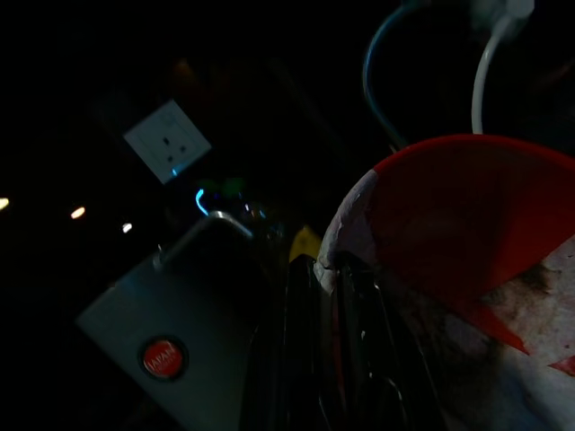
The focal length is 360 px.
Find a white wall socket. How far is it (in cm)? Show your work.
Location: (166, 139)
Endpoints: (147, 117), (187, 166)
Apparent span = √((187 - 147)² + (166 - 117)²) = 63 px
Actual span ≈ 8.2 cm
Distance from the camera = focal length × actual span / apparent span = 360 × 8.2 / 63 = 46.9 cm
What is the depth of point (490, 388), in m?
0.131
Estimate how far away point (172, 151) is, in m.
0.468
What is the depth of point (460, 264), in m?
0.144
